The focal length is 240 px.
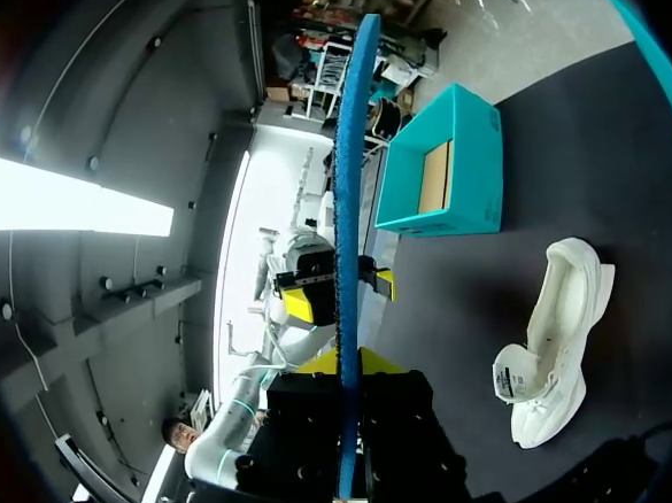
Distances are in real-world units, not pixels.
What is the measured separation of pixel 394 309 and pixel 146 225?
208.7cm

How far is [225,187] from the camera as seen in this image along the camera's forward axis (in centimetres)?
450.2

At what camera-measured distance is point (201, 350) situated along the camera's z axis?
4514mm

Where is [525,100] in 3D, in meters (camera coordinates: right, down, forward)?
(0.386, -0.325, 0.310)

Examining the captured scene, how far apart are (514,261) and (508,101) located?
1.210ft

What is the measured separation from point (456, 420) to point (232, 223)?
4.903m

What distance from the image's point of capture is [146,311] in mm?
2385

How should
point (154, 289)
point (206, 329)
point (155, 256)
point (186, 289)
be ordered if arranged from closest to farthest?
point (154, 289)
point (155, 256)
point (186, 289)
point (206, 329)

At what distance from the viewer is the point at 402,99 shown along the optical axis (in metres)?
2.939

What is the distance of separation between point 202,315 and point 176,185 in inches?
107.41

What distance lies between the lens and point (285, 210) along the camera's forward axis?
470.7 centimetres

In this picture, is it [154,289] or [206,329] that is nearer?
[154,289]

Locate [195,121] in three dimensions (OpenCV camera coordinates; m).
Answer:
(-2.497, -2.300, 3.280)

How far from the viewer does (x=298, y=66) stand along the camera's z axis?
2.648 m

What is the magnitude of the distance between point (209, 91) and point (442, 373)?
4.965 m

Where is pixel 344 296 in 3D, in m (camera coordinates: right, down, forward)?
(0.003, 0.015, 0.078)

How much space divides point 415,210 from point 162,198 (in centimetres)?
384.5

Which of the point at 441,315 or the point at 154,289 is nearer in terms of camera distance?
the point at 441,315

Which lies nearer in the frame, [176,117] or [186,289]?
[176,117]

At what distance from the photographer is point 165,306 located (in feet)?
9.788

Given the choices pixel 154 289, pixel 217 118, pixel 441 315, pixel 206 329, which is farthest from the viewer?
pixel 206 329

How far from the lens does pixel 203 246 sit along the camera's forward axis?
176.03 inches

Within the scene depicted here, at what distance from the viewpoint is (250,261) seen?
15.306 feet
